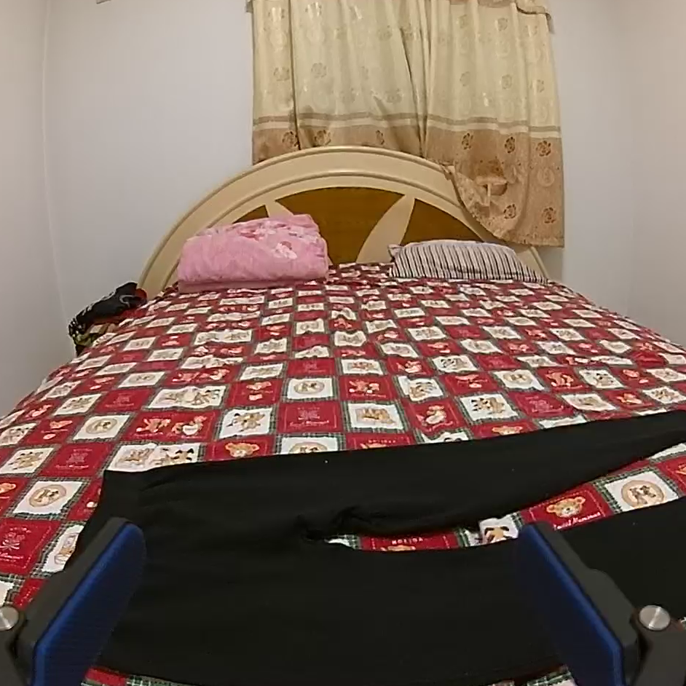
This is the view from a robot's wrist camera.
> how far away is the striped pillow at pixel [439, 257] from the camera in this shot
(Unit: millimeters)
roughly 1648 millimeters
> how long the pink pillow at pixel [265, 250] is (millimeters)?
roughly 560 millimeters
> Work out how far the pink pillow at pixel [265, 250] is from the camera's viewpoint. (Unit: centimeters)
roughly 157.3 centimeters
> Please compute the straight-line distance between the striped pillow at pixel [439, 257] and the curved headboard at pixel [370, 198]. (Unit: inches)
roughly 17.8 inches
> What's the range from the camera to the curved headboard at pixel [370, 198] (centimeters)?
roughly 182.9 centimeters
